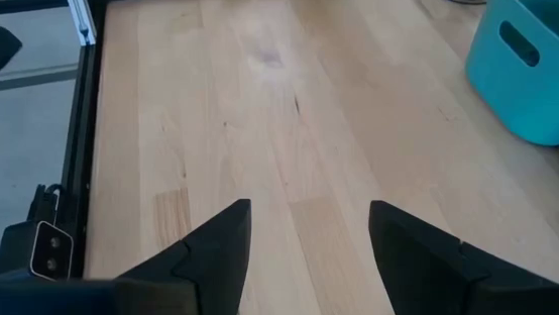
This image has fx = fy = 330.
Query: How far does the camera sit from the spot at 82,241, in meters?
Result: approximately 0.296 m
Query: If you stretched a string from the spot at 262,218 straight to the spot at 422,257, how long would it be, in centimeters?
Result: approximately 23.8 cm
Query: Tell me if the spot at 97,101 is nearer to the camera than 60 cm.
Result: yes
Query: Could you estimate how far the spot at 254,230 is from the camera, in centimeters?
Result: approximately 29.9 cm
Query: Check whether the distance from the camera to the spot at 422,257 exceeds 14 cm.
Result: no
